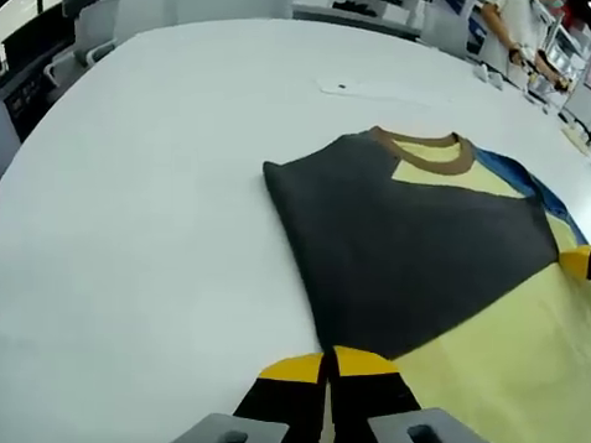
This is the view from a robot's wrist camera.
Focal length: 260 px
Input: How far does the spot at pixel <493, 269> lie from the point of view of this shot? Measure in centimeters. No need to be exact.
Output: 16 cm
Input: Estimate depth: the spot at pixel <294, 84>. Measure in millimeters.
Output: 308 mm
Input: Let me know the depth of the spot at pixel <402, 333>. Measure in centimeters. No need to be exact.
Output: 12 cm
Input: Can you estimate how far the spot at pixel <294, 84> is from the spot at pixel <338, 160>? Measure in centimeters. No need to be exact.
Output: 17 cm
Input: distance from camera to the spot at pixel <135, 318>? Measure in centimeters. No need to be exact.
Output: 12 cm
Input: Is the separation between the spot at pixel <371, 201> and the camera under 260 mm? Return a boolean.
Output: true
